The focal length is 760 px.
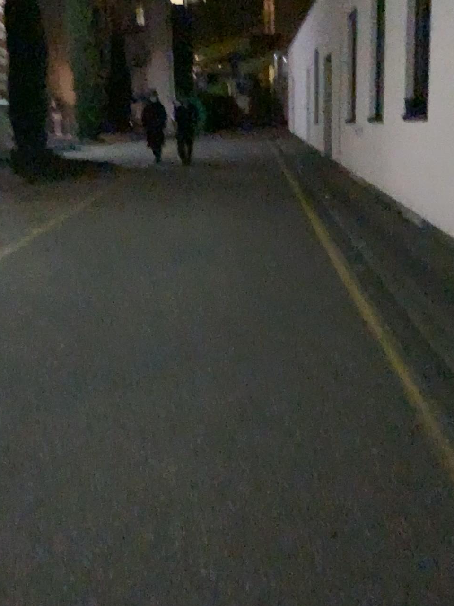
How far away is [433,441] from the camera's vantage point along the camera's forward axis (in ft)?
10.8

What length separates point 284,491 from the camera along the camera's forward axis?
286 centimetres

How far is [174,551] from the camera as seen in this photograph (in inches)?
96.8

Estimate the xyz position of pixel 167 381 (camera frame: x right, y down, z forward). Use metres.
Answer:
(-0.32, 0.42, 4.03)

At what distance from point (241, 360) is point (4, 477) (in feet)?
5.70

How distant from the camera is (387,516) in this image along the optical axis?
8.82ft

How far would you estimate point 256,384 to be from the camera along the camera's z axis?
3981 millimetres

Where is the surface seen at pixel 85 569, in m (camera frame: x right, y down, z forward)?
(-0.45, 0.84, 2.36)

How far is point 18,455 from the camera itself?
10.4 feet

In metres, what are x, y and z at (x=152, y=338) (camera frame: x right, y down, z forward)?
(-0.47, 0.23, 4.76)

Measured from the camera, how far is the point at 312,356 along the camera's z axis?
173 inches

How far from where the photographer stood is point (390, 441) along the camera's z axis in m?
3.29

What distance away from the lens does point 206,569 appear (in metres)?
2.37
